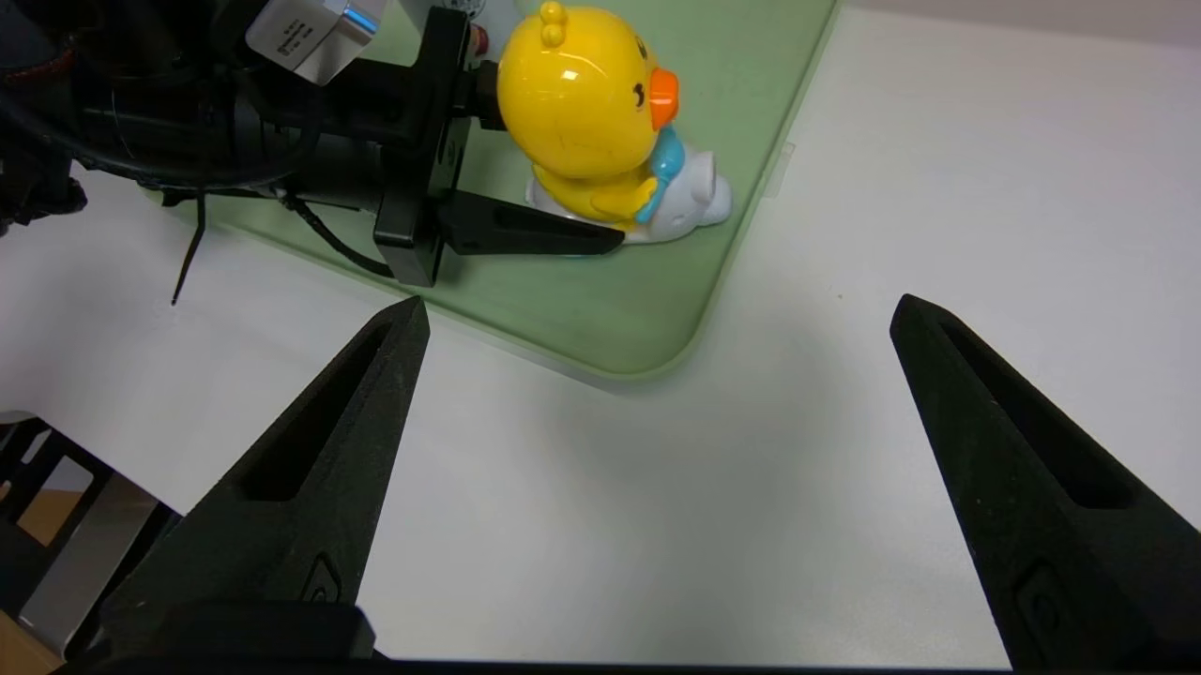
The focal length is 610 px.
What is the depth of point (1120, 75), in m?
0.262
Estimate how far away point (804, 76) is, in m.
0.297
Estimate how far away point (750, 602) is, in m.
0.229
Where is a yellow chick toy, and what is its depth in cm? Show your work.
Location: (585, 90)
Edge pixels: (531, 159), (679, 89)
Span in the image = √((679 − 531)² + (159 − 89)²) = 164 px
Real span ≈ 5.7 cm
Depth = focal length × real span ÷ span in the image = 610 × 5.7 ÷ 164 = 21.2 cm
